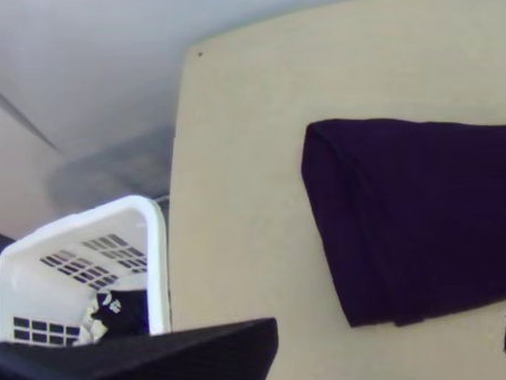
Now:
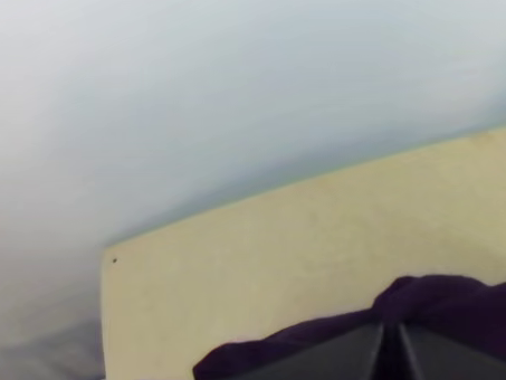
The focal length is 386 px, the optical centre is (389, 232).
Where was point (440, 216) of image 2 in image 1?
out of view
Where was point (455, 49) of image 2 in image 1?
out of view
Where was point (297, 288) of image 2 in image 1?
[386, 79]
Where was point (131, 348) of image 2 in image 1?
[204, 129]
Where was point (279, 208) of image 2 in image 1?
[377, 11]
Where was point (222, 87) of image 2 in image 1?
out of view
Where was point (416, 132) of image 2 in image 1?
out of view
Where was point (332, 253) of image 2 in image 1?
[426, 52]
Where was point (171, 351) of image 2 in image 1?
[245, 130]
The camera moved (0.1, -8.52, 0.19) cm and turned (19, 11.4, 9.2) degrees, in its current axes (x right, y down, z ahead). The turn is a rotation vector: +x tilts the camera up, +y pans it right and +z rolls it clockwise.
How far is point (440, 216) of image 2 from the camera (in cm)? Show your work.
Match in image 1: out of view, so can't triangulate
Depth by eye ≈ 49.2 cm
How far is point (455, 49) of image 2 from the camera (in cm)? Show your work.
Match in image 1: out of view, so can't triangulate
Depth by eye ≈ 50.6 cm
